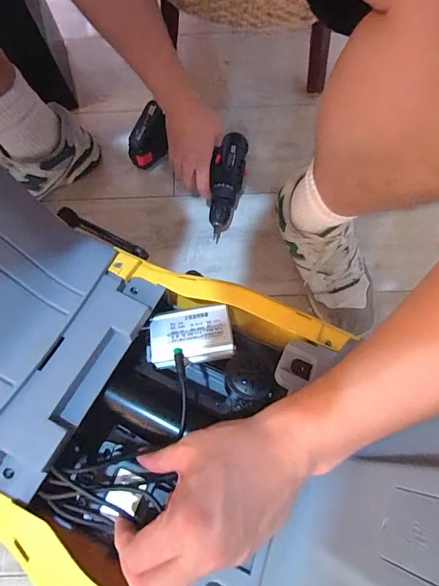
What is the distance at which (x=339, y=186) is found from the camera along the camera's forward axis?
1.121 ft

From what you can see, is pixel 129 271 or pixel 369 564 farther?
pixel 129 271

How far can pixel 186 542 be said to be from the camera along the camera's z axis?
0.202m

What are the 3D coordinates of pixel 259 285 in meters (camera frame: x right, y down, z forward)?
(0.068, -0.012, 0.587)

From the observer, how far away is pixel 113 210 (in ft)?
2.028

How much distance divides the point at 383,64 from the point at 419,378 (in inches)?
7.29

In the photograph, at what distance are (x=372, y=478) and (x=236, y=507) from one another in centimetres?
9.9

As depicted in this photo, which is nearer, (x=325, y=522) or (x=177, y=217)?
(x=325, y=522)

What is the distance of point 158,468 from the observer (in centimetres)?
27.3

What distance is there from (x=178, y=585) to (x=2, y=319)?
0.231 meters

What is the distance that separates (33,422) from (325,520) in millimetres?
234

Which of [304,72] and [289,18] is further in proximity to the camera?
[304,72]

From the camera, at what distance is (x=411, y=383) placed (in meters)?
0.205

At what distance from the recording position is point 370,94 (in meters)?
0.218

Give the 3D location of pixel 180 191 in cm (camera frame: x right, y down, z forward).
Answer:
(-7.3, -19.1, 64.4)

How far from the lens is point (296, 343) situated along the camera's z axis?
33.4 centimetres

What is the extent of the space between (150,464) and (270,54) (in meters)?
0.770

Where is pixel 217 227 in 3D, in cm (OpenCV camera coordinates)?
(-0.4, -11.3, 59.2)

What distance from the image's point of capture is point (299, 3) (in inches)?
19.00

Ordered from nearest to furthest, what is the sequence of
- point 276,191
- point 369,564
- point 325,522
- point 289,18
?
point 369,564, point 325,522, point 289,18, point 276,191

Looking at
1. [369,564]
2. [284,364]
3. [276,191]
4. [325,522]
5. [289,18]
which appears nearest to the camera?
[369,564]

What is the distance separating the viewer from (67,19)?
0.704m

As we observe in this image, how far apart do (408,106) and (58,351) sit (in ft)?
1.027
